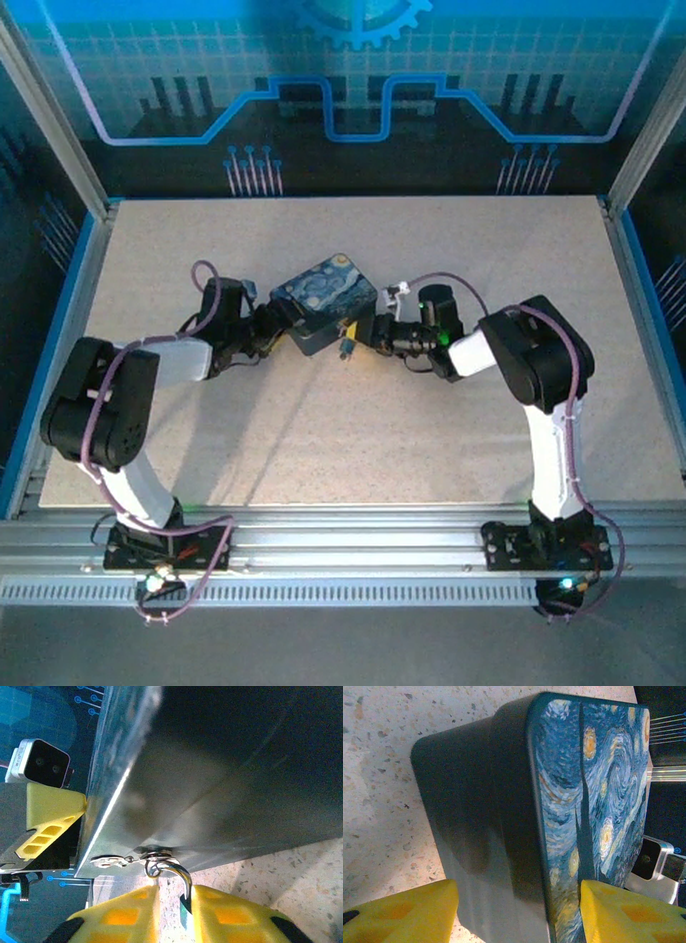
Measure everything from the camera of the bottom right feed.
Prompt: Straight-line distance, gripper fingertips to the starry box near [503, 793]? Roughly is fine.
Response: Around 5 centimetres to the starry box near [503, 793].

